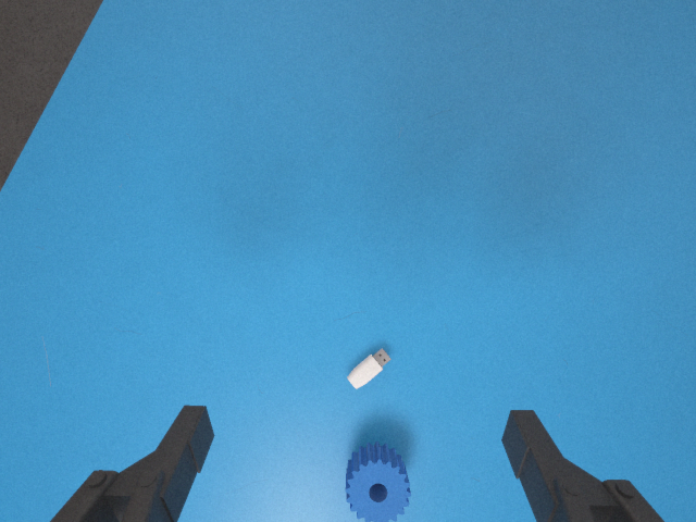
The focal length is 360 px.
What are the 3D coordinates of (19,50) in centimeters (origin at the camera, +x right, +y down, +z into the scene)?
(-96.8, -61.9, 106.2)

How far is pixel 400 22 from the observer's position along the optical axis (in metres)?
0.210

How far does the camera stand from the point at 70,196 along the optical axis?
0.691 feet

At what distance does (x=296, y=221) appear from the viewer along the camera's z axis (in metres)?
0.208

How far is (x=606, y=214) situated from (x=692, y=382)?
104 mm

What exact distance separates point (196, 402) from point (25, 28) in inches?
56.59

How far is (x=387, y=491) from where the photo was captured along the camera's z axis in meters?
0.183

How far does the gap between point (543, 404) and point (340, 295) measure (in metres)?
0.129

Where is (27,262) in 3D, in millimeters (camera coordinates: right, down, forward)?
(-186, 1, 210)

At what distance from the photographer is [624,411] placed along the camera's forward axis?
0.662ft

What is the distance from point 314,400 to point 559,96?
0.224 meters

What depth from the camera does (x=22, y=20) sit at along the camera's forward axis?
3.491 feet

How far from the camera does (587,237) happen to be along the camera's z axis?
0.205 metres

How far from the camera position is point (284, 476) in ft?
0.669
